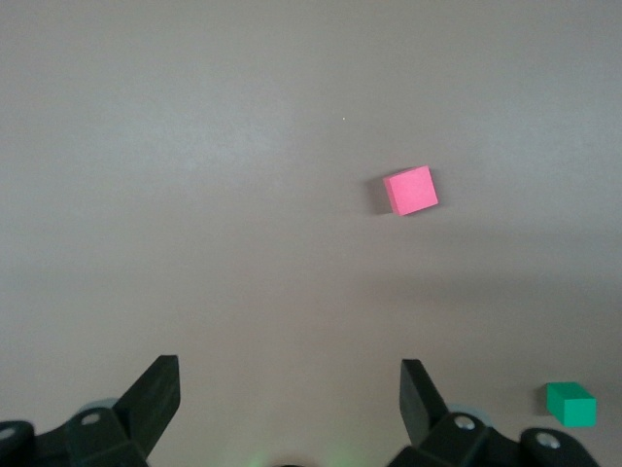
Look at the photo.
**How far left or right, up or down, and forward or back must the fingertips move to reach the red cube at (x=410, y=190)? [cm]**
15.2 cm to the right, then 9.7 cm up, then 40.1 cm forward

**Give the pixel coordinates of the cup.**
I can't see the cup here.

